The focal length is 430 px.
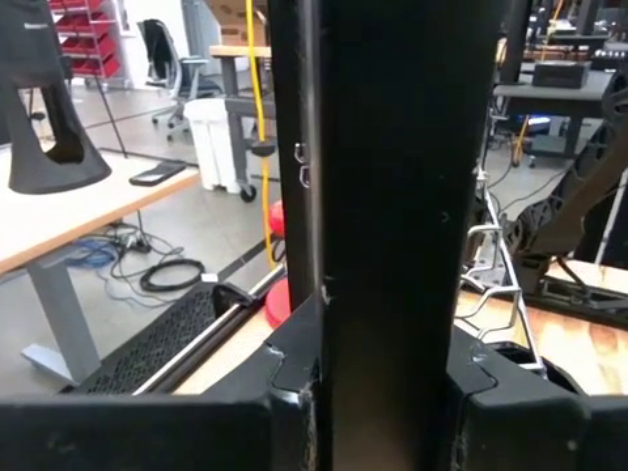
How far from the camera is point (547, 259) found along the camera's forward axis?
62.6cm

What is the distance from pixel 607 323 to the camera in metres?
0.573

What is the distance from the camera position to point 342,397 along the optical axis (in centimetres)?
6.8

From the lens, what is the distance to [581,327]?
1.886 feet

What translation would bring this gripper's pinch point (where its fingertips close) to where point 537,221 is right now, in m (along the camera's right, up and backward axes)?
(0.312, 0.040, -0.496)

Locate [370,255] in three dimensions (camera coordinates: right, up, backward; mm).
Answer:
(8, -3, -59)

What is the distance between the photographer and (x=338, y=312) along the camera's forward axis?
6.2cm

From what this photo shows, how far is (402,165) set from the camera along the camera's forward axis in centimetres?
5.4

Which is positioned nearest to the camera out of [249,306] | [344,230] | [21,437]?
[21,437]

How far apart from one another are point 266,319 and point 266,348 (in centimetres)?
51.3

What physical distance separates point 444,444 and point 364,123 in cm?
5.2

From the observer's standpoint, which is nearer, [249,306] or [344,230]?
[344,230]

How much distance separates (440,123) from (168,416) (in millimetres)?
43

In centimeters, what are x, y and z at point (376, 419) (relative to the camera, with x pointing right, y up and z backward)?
(1.0, -3.1, -7.0)

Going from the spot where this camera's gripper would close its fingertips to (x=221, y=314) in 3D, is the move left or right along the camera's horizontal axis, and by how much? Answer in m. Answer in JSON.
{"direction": "left", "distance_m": 0.141}

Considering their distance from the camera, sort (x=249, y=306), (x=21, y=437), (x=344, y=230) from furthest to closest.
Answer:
1. (x=249, y=306)
2. (x=344, y=230)
3. (x=21, y=437)

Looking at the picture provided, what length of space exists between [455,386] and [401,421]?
0.044 ft

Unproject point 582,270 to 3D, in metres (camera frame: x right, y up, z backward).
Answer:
(0.445, -0.057, -0.685)

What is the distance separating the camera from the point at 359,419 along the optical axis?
70 millimetres

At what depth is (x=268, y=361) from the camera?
0.068 meters

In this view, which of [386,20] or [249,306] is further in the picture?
[249,306]

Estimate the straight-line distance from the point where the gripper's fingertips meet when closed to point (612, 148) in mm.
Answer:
486

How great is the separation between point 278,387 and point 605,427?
0.128 ft

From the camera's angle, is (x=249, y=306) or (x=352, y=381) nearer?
(x=352, y=381)

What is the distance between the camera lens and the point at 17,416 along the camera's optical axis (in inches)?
1.35

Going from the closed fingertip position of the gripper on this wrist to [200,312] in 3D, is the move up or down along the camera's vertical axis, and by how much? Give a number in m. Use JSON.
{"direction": "down", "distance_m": 0.090}
